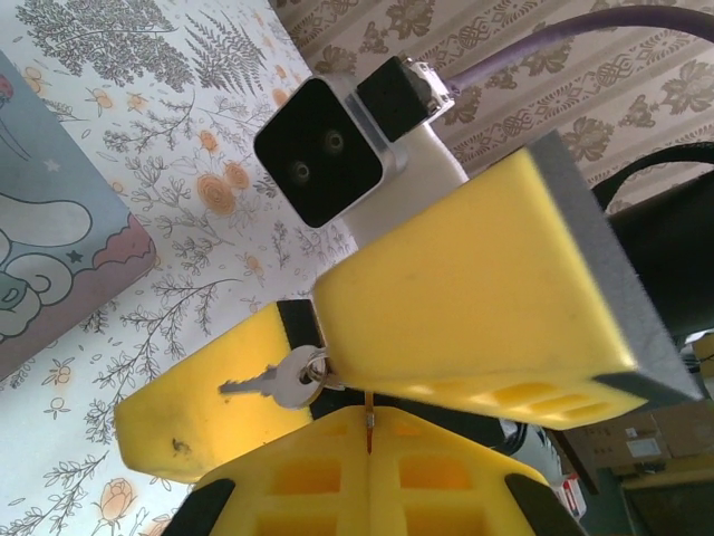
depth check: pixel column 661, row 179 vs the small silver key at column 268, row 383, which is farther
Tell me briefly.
My answer is pixel column 661, row 179.
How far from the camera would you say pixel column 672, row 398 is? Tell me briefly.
Somewhere near 2.4 in.
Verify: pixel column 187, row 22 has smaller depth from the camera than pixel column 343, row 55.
yes
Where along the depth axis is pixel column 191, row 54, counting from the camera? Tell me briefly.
The camera is 16.4 in from pixel column 191, row 54.
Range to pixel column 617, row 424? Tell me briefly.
Roughly 67.4 in from the viewpoint.
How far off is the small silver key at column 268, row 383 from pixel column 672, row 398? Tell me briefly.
3.8 in or so.
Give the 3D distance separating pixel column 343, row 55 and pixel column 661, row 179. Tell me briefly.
19.6 in
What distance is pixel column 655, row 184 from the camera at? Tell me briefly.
23.8 in or so.
